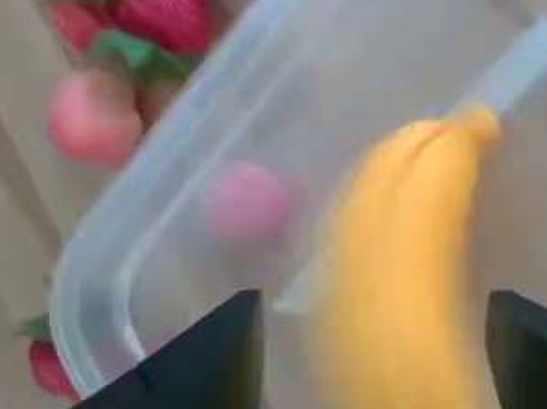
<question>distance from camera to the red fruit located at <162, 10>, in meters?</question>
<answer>0.188 m</answer>
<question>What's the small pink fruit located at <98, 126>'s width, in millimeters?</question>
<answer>31 mm</answer>
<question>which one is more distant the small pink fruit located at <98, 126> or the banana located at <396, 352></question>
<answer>the small pink fruit</answer>
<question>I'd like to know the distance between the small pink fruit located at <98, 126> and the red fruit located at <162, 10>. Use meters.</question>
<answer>0.045 m</answer>
